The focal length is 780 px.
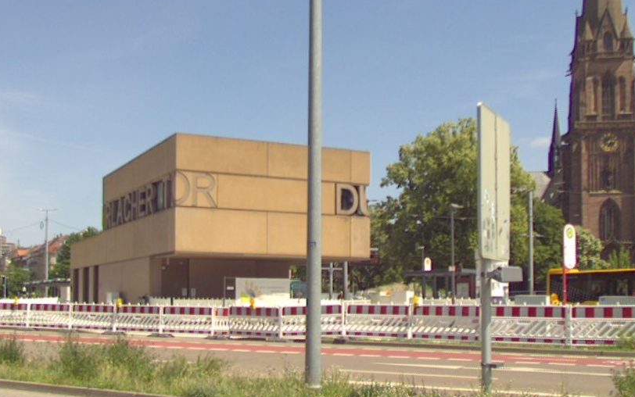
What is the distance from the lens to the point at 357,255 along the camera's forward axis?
34.6 m

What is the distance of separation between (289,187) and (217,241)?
4015mm

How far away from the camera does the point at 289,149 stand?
33534mm

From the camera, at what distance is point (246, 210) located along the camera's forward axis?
32.2 meters

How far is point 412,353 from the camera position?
762 inches

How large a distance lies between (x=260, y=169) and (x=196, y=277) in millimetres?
5794

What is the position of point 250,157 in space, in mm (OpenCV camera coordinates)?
(-2839, -1658, 32613)

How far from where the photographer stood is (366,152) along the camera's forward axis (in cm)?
3529

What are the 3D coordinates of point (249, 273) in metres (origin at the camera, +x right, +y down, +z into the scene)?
(-3.22, 3.35, 35.80)

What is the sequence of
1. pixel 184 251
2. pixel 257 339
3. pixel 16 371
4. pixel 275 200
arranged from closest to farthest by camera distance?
pixel 16 371 < pixel 257 339 < pixel 184 251 < pixel 275 200

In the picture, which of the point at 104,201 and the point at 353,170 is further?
the point at 104,201

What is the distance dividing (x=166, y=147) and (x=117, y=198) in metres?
8.12

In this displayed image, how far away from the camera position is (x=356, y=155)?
115ft

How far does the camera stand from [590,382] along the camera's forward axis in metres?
13.2

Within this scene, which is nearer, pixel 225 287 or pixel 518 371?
pixel 518 371

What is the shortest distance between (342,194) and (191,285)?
7770 mm

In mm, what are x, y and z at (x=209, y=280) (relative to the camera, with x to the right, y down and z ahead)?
(-4896, 3581, 34795)

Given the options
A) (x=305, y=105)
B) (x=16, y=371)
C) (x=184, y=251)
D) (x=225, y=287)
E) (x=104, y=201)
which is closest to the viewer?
(x=305, y=105)

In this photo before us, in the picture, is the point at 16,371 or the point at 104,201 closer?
the point at 16,371

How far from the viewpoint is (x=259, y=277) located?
36506 millimetres

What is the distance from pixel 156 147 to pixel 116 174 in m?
6.90

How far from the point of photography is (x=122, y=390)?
31.9 feet

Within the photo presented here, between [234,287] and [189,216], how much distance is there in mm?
5638
